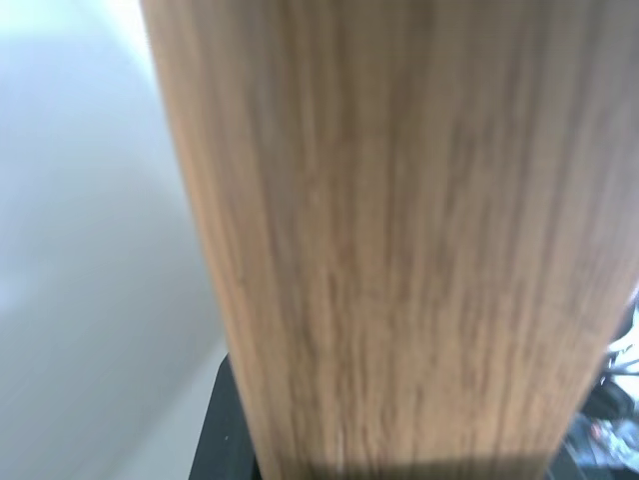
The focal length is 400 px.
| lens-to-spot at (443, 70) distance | 0.034 metres |
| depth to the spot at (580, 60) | 0.033 metres |
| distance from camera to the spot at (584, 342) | 0.048 metres |
